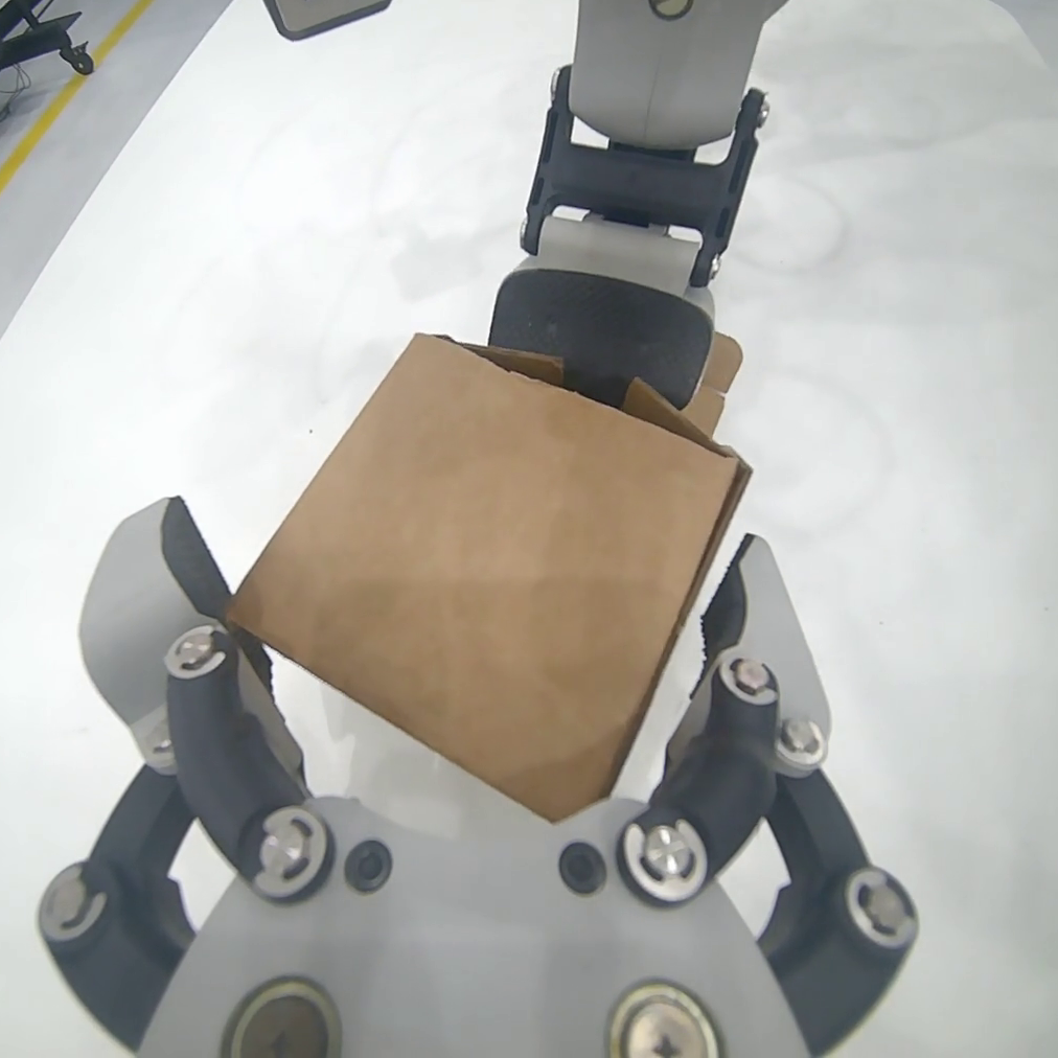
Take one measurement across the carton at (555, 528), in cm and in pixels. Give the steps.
Real span ≈ 8.2 cm
Edges: (363, 408), (688, 611)
Span in the image = √((688 − 363)² + (611 − 408)²) = 383 px
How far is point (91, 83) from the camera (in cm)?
158.8
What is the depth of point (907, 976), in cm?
12.5
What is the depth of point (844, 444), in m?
0.188
